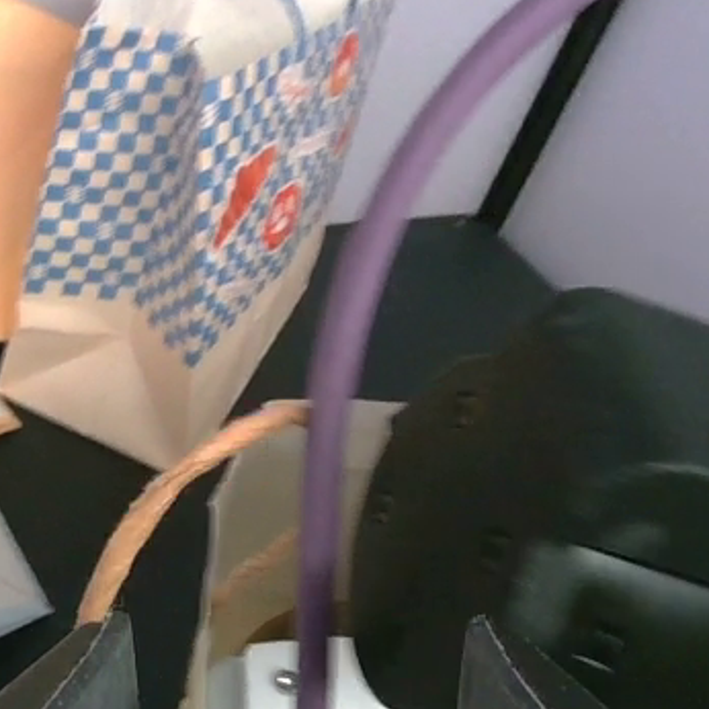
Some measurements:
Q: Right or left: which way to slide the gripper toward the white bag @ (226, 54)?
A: left
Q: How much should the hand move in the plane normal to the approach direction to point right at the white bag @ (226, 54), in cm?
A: left 4.2, then up 4.8
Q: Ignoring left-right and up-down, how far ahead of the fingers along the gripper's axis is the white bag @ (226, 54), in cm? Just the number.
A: 37.7
